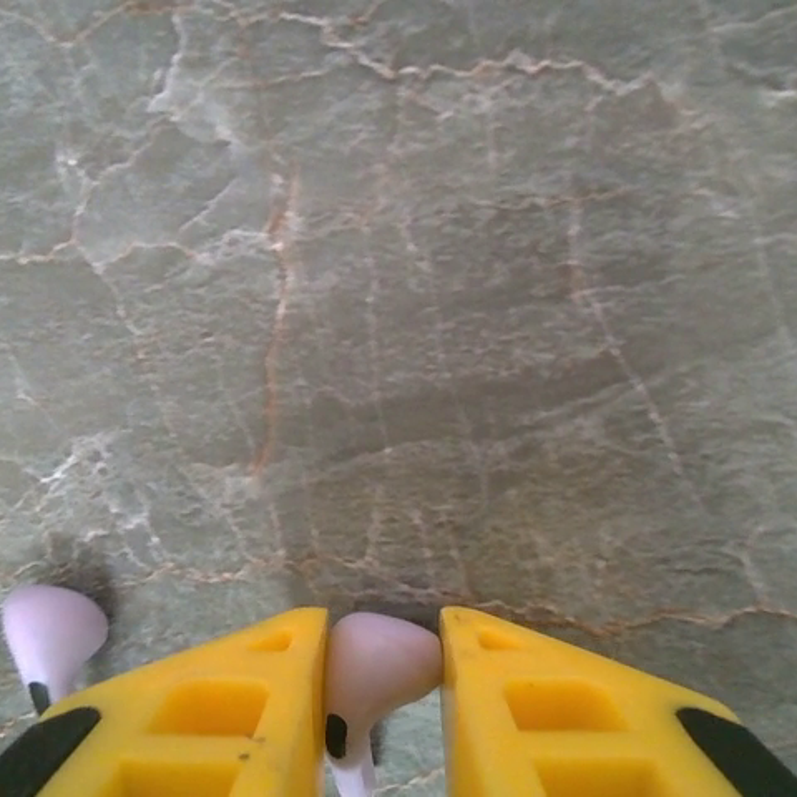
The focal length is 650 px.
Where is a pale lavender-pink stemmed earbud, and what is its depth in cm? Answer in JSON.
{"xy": [55, 626], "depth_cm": 9.8}
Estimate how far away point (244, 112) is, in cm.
8.6
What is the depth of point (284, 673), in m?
0.071
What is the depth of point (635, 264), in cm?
7.8
